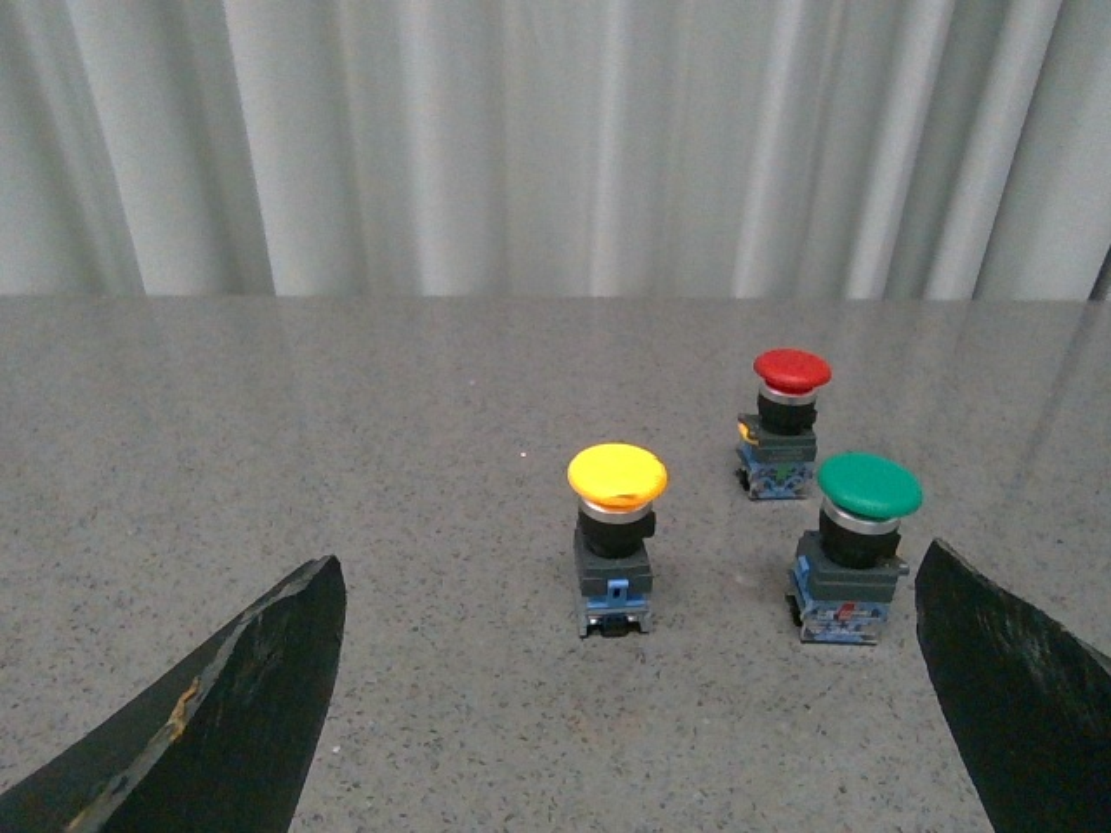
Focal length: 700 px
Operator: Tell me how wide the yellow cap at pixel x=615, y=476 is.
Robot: approx. 3.8 cm
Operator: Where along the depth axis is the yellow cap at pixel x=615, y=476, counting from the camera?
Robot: approx. 26.9 cm
